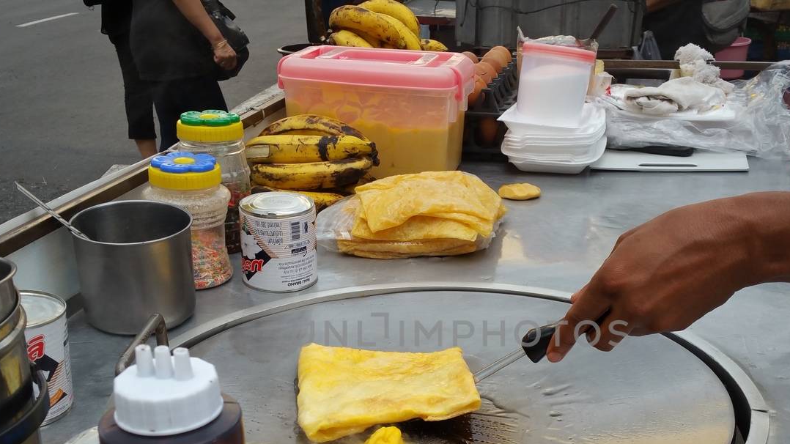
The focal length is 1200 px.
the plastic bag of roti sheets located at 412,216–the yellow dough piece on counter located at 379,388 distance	0.3 m.
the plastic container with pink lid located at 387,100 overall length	0.2 m.
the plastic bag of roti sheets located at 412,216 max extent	0.2 m.
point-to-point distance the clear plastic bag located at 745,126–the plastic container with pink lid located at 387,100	0.5 m.
